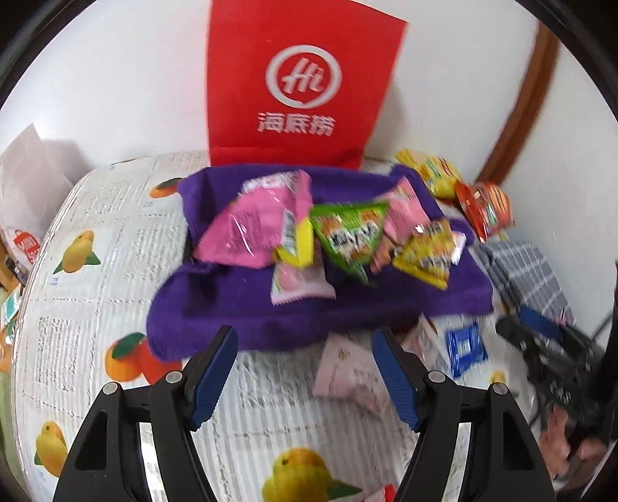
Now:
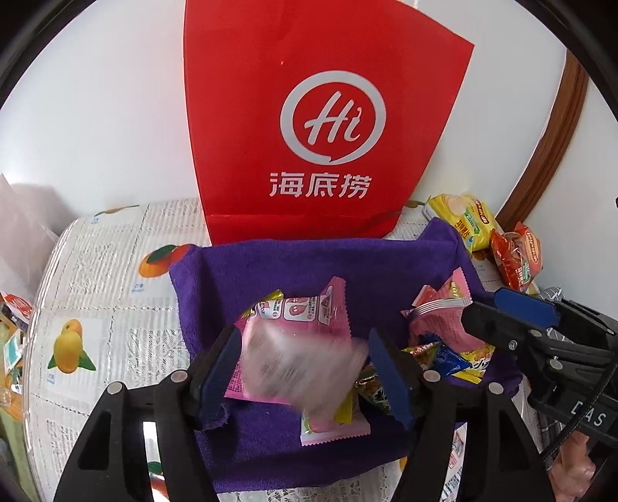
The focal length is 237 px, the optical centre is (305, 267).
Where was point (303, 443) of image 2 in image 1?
[273, 301]
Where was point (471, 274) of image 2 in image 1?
[429, 203]
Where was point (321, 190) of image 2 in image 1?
[296, 127]
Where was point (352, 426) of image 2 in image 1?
[318, 287]
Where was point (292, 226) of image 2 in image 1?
[275, 157]
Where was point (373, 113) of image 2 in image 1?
[332, 72]
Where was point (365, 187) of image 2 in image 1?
[330, 126]
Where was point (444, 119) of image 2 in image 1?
[388, 76]
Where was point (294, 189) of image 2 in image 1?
[276, 126]
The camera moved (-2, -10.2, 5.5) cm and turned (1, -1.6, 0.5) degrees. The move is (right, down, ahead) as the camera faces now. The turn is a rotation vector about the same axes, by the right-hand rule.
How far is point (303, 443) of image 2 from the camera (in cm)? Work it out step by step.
Same point in image 1: (273, 301)
Lens distortion: too large to triangulate
Depth ≈ 14.5 cm
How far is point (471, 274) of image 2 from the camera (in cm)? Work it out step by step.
Same point in image 1: (429, 203)
Lens distortion: too large to triangulate
Depth ≈ 25.4 cm
